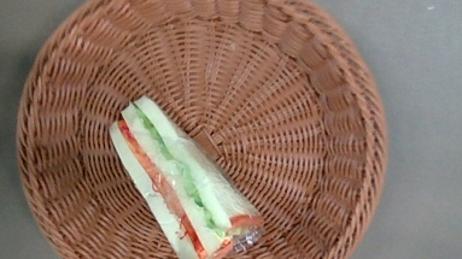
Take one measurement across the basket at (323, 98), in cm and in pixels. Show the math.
Real span: about 29.2 cm
Opposite edges: (17, 145), (386, 145)
Span in pixels = 386 - 17 = 369 px
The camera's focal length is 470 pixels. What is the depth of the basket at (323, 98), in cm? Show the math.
Distance = focal length * real span / span in pixels = 470 * 29.2 / 369 = 37.2 cm
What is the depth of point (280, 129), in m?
0.40
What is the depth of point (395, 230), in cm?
43.0
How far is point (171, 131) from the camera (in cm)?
36.2
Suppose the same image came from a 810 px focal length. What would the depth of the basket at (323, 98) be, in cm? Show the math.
Distance = focal length * real span / span in pixels = 810 * 29.2 / 369 = 64.1 cm
